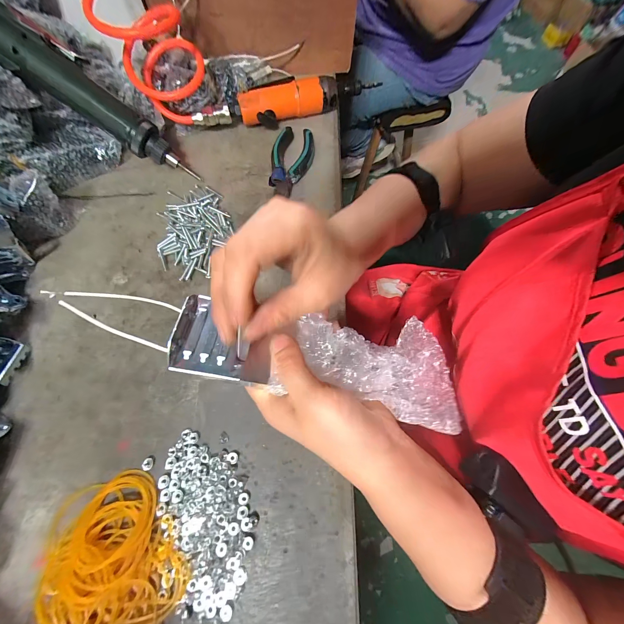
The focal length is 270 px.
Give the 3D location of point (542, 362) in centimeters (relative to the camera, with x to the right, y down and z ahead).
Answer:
(15.1, 3.3, 17.6)

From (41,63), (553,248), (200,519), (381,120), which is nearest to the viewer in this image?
(553,248)

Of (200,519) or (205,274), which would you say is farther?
(205,274)

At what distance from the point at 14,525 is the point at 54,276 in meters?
0.235

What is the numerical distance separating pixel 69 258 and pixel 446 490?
43.5 centimetres

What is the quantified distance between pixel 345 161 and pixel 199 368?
1.126 m

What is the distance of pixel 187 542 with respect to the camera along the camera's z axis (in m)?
0.211

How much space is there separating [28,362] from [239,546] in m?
0.270

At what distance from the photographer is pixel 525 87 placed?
166.1cm

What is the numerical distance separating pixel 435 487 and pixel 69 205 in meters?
0.482

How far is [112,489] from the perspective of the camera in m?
0.228

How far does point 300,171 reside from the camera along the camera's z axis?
34.3 cm

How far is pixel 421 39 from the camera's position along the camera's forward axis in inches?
26.47

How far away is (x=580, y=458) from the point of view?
0.528 feet

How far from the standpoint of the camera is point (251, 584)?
20.6 centimetres

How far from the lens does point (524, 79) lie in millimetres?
1665

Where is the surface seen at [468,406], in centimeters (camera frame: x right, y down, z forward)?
(14.3, 8.6, 24.5)

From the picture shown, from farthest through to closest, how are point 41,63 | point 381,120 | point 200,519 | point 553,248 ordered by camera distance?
point 381,120
point 41,63
point 200,519
point 553,248

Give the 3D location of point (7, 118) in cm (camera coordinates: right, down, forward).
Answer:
(-31.6, -20.0, 27.7)

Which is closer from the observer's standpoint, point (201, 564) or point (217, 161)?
point (201, 564)

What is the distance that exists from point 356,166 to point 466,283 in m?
1.029

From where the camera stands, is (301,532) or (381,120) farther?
(381,120)

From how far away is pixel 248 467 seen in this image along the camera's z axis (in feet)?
0.770
